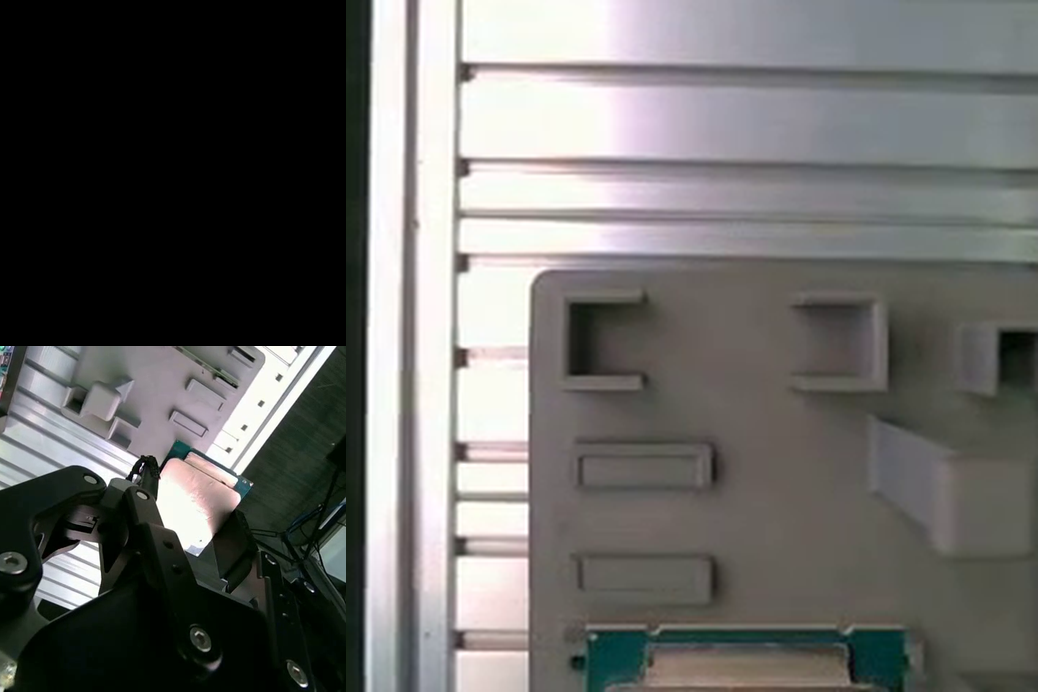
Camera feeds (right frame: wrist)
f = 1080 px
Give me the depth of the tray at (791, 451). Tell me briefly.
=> Maybe 45.1 centimetres.
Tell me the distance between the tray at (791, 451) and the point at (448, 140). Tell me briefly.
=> 19.3 centimetres or so.
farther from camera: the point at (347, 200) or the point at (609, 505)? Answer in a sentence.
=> It would be the point at (347, 200).
